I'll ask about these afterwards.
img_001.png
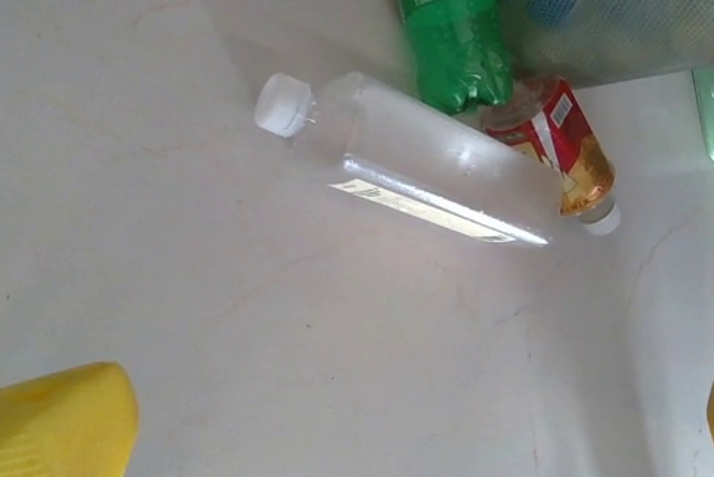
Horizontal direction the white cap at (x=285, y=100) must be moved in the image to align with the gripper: right.
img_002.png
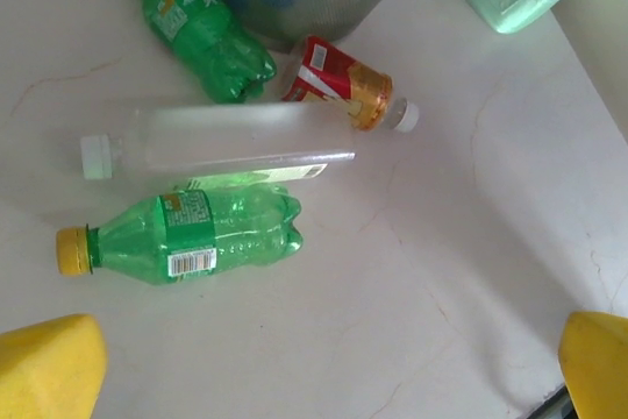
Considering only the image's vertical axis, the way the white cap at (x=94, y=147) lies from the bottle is down.
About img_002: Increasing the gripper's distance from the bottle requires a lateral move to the right.
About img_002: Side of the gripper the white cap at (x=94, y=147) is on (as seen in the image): left
